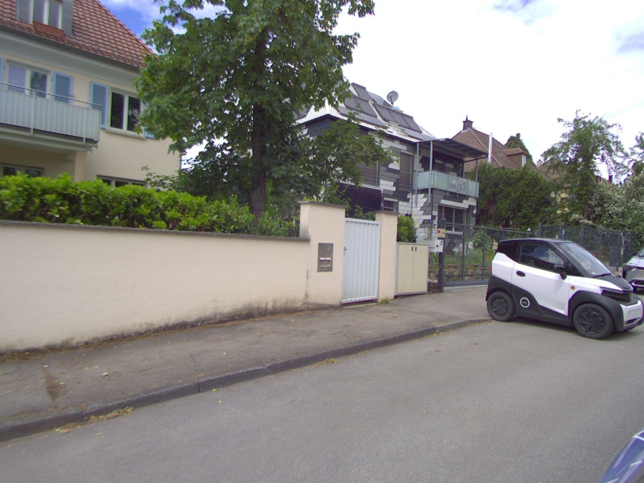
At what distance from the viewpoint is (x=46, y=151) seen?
1234 cm

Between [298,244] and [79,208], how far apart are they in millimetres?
3380

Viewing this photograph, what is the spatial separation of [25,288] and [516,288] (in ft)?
24.7

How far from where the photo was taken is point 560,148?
2325 centimetres

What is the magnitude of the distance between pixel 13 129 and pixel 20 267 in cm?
757

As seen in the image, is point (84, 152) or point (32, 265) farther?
point (84, 152)

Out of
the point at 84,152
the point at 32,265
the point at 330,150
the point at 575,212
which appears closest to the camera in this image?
the point at 32,265

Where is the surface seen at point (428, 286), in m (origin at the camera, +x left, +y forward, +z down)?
(-2.54, 9.59, 1.03)

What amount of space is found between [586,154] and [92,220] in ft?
83.5

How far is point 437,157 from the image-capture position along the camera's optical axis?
2477cm

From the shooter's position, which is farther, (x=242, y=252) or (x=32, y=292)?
(x=242, y=252)

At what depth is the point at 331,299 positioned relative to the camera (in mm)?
7690

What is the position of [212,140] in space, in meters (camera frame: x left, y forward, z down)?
(2.15, 7.90, -1.90)

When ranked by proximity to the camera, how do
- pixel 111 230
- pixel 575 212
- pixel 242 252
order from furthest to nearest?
pixel 575 212
pixel 242 252
pixel 111 230

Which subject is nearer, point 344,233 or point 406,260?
point 344,233

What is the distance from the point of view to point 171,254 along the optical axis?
18.8 ft

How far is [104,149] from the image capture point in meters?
13.3

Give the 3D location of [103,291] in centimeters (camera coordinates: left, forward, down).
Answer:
(281, 520, 62)

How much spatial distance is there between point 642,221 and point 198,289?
24086mm

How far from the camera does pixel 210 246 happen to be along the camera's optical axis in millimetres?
6104

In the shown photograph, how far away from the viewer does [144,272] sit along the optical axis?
18.1ft

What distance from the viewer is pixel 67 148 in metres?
11.0

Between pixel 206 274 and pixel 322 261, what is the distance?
2199 mm
